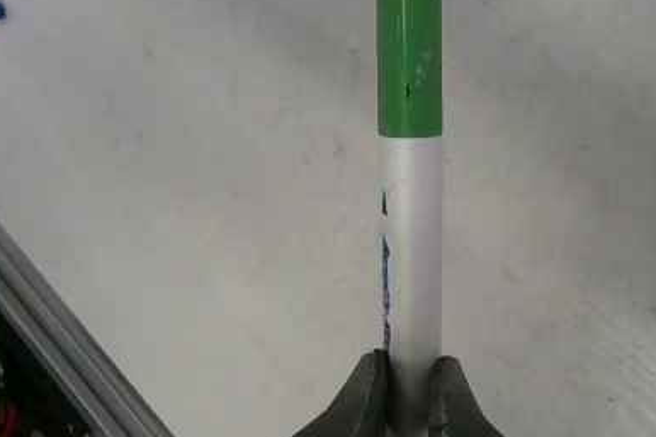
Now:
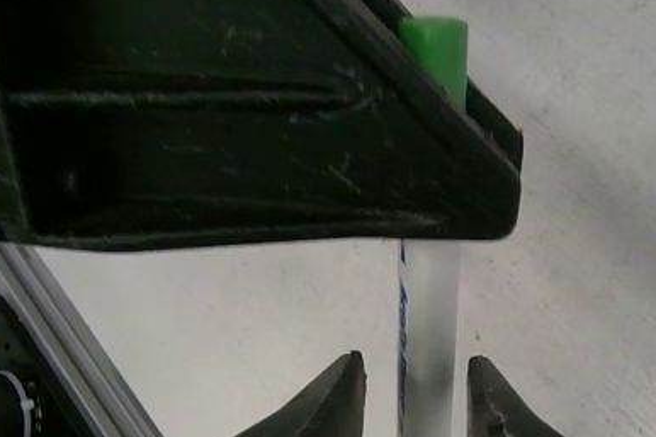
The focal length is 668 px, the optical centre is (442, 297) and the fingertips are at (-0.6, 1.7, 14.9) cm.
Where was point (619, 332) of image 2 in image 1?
[583, 221]
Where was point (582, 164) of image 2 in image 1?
[535, 47]
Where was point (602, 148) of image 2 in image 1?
[556, 28]
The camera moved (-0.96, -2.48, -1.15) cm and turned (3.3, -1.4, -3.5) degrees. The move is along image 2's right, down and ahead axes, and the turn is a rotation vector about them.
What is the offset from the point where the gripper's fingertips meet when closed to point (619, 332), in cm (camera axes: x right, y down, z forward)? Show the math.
Match in image 1: (583, 221)
Lens distortion: small
With the camera's turn undone = (583, 221) rotated by (-3.3, 1.4, 3.5) degrees = (603, 269)
Shift in y = 269 − 332 = -63 px
Pixels from centre = 269 − 297 = -28 px
Depth = (focal length × move down − pixels from centre × move ahead) / shift = (668 × (-2.48) − (-28) × (-1.15)) / (-63) = (-1656.64 − 32.2) / (-63) = -1688.84 / (-63) = 26.8 cm
Right of the camera = (x − centre x) × depth / focal length = (619 − 442) × 26.8 / 668 = 7.1 cm
Down from the camera = (y − centre y) × depth / focal length = (332 − 297) × 26.8 / 668 = 1.4 cm
Offset = (right, down, depth) − fingertips = (7.1, 1.4, 26.8) − (-0.6, 1.7, 14.9) = (7.7, -0.3, 11.9) cm
Is that point where the fingertips would close? no
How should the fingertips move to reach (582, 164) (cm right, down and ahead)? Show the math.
Match in image 1: (535, 47)
Lens distortion: small
With the camera's turn undone = (535, 47) rotated by (-3.3, 1.4, 3.5) degrees = (563, 96)
Shift in y = 96 − 164 = -68 px
Pixels from centre = 96 − 297 = -201 px
Depth = (focal length × move down − pixels from centre × move ahead) / shift = (668 × (-2.48) − (-201) × (-1.15)) / (-68) = (-1656.64 − 231.15) / (-68) = -1887.79 / (-68) = 27.8 cm
Right of the camera = (x − centre x) × depth / focal length = (582 − 442) × 27.8 / 668 = 5.8 cm
Down from the camera = (y − centre y) × depth / focal length = (164 − 297) × 27.8 / 668 = -5.5 cm
Offset = (right, down, depth) − fingertips = (5.8, -5.5, 27.8) − (-0.6, 1.7, 14.9) = (6.4, -7.2, 12.9) cm
Is that point where the fingertips would close? no
